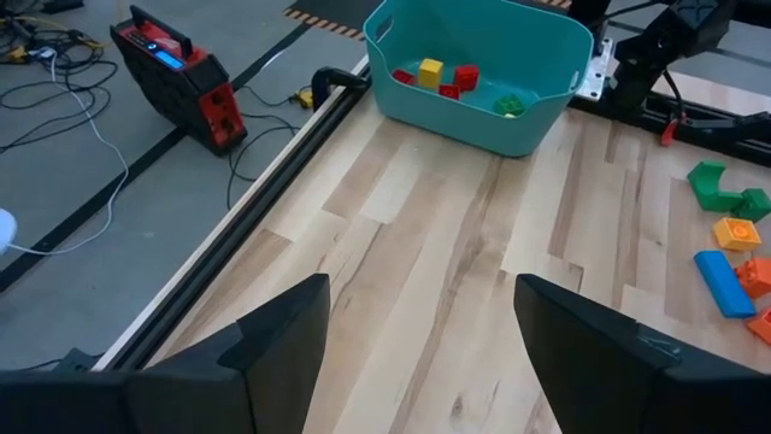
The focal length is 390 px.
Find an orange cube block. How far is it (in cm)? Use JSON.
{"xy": [737, 235], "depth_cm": 45.0}
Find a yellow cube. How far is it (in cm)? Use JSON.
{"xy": [429, 72], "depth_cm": 59.0}
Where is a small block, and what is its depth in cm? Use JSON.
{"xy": [735, 303], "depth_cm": 40.6}
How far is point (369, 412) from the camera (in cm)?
34.7
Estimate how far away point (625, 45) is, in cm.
52.8
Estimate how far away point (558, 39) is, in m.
0.538
